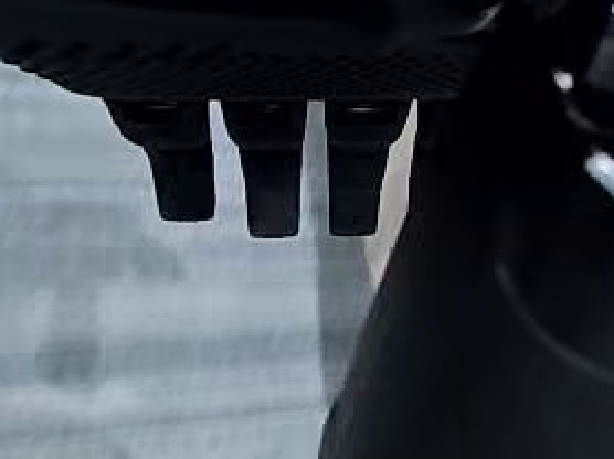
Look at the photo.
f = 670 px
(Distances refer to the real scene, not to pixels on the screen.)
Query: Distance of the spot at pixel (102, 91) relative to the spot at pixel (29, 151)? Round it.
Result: 65 cm
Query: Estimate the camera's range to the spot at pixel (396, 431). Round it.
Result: 8 cm
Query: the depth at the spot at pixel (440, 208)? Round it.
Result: 8 cm
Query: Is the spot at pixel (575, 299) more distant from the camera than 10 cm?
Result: no
